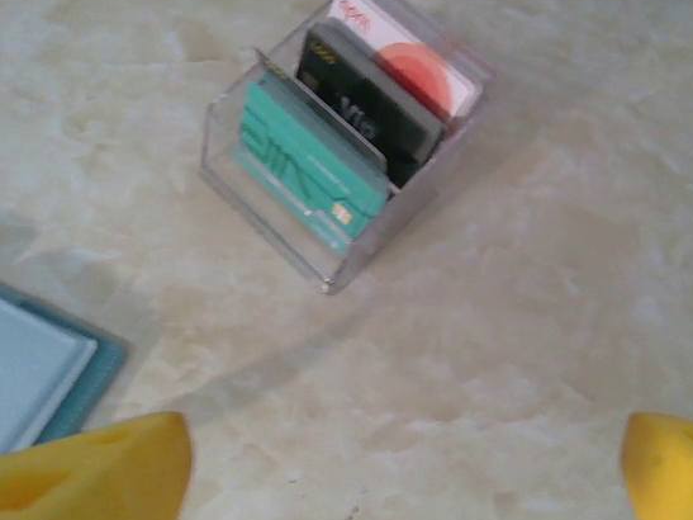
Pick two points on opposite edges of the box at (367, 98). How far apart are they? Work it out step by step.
Real span ≈ 14.2 cm
Opposite edges: (248, 221), (439, 26)
Apparent span = √((439 − 248)² + (221 − 26)²) = 273 px
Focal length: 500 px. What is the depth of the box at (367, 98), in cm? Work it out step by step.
Distance = focal length × real span ÷ apparent span = 500 × 14.2 ÷ 273 = 26.0 cm
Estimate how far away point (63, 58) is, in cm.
29.6
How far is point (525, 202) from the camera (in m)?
0.306
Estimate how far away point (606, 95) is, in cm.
34.7
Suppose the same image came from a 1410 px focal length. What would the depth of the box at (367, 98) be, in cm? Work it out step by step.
Distance = focal length × real span ÷ apparent span = 1410 × 14.2 ÷ 273 = 73.3 cm
